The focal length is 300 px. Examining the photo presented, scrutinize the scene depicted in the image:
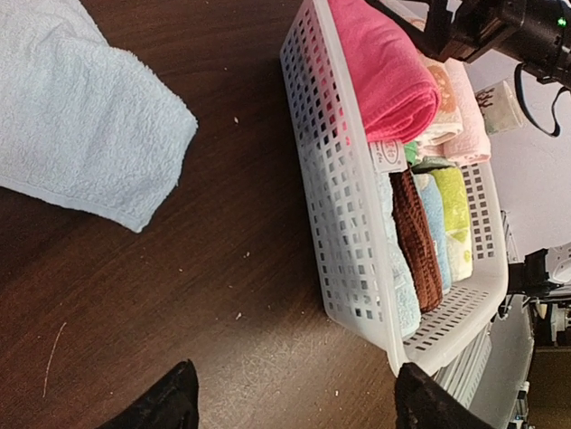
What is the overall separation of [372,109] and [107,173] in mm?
171

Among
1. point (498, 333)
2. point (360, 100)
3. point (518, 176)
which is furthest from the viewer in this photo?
point (518, 176)

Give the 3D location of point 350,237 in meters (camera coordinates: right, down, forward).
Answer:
(0.044, 0.016, 0.202)

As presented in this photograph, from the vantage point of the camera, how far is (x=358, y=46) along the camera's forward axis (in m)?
0.183

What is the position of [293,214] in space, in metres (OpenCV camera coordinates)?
(0.007, 0.000, 0.264)

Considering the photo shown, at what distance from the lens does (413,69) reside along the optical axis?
0.173 metres

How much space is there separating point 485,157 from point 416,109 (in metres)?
0.188

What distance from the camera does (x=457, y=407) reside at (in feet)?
0.189

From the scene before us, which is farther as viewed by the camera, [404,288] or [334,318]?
[334,318]

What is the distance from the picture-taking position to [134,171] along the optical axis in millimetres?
172

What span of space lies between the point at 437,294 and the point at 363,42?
21.3cm

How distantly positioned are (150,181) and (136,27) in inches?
6.02

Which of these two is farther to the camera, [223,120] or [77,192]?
[223,120]

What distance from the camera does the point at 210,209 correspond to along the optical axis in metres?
0.223

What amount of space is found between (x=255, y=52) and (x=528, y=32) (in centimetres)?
24.0

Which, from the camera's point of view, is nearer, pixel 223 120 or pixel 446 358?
pixel 446 358

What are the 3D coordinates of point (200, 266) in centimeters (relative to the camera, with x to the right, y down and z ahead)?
(-6.1, 3.7, 20.9)

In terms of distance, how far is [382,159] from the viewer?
0.213 m

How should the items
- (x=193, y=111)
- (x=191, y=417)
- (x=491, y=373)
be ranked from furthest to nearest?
1. (x=491, y=373)
2. (x=193, y=111)
3. (x=191, y=417)

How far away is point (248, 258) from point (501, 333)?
642 millimetres

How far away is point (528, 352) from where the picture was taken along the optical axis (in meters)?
0.689

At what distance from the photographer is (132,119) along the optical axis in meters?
0.161

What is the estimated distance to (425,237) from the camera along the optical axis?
241mm
